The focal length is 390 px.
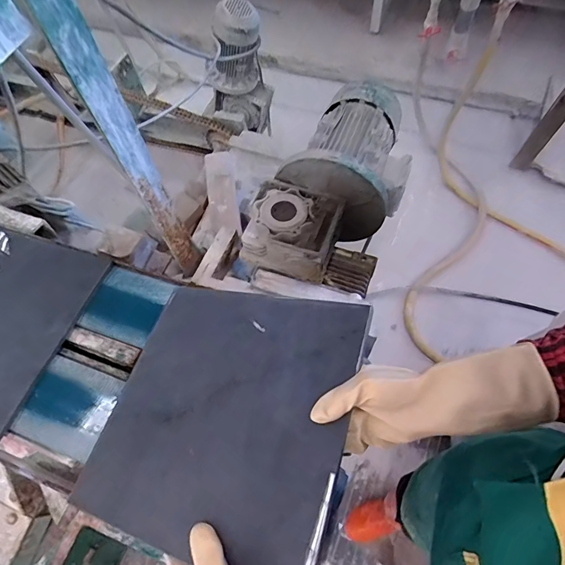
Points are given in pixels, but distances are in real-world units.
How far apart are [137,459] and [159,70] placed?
2054 mm

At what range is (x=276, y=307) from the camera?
1.610 feet

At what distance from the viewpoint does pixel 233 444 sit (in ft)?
1.392

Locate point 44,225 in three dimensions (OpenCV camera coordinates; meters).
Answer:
(-0.445, -0.106, 0.719)

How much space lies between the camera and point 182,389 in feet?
1.559

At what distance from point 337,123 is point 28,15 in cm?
45.5

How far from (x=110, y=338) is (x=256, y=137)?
2.564ft

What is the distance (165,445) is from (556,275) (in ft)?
5.778

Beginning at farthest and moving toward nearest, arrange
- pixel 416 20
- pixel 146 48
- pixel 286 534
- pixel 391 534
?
pixel 146 48, pixel 416 20, pixel 391 534, pixel 286 534

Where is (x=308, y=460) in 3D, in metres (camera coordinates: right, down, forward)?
(0.026, 0.179, 0.387)

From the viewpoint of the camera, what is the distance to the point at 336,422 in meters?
0.394

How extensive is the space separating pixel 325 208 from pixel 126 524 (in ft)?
1.589

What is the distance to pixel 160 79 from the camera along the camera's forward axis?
200.7 cm

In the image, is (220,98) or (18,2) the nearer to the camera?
(18,2)

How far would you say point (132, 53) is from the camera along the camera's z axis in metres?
1.943

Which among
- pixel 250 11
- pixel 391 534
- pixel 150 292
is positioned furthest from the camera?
pixel 250 11

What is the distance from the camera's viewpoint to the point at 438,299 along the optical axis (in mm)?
1477

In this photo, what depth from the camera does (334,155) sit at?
1.825ft

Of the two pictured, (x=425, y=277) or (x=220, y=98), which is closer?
(x=220, y=98)

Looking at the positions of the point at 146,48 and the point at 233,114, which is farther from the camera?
the point at 146,48

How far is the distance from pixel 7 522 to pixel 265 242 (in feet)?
2.676

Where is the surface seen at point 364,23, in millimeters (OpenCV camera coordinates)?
(449, -1425, 2115)

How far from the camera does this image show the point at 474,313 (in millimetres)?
1479
